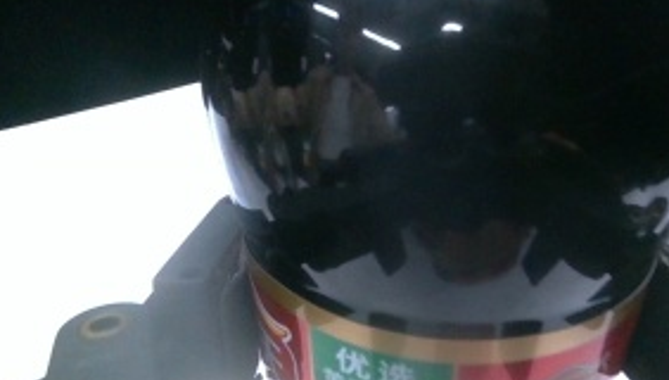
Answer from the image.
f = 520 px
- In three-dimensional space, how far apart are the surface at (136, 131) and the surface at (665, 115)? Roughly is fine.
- About 18 inches
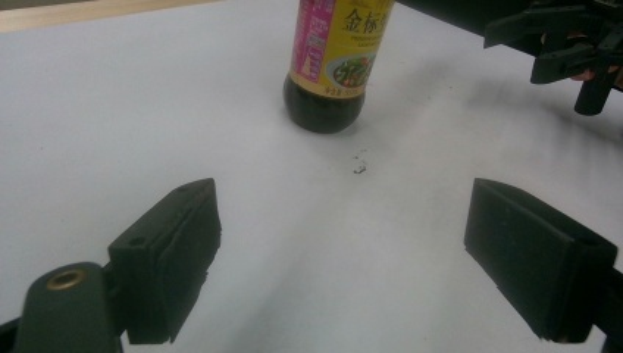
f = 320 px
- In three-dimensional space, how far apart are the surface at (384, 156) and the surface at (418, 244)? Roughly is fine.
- About 3 inches
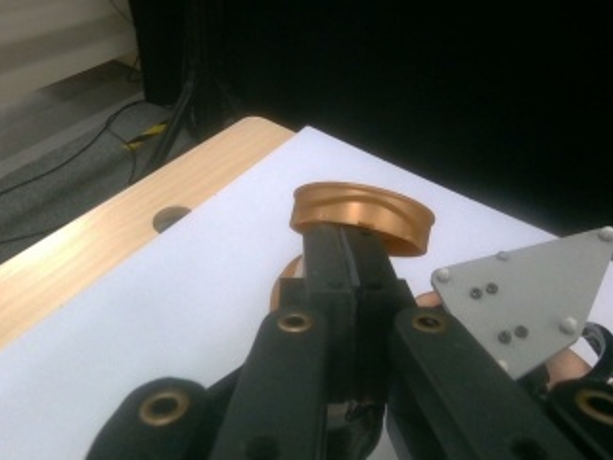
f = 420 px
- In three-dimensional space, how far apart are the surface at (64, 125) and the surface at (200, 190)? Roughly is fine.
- About 55 inches
